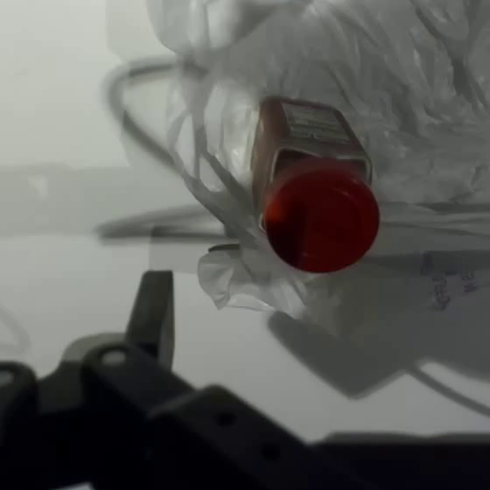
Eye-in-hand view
width across the red cap (inches): 1.7
range to the red cap (inches): 9.5
